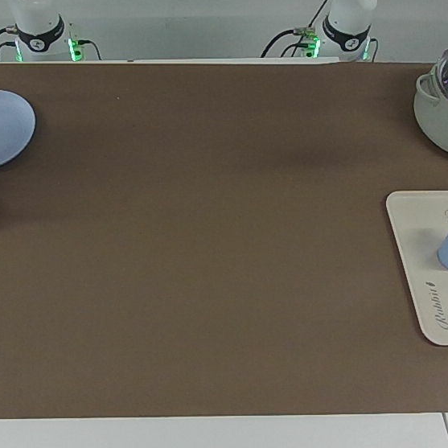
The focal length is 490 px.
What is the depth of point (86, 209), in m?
0.997
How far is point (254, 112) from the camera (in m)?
1.157
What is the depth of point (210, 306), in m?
0.888
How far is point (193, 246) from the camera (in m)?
0.955
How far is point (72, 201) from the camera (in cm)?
100.9
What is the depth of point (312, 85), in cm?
121.1
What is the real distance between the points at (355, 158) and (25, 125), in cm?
73.6
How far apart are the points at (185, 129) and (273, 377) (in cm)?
54.6
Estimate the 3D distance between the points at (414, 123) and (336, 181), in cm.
25.4
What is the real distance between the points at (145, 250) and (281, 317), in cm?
27.8
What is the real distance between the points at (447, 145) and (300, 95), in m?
0.342
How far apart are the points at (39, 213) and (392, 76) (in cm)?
89.2
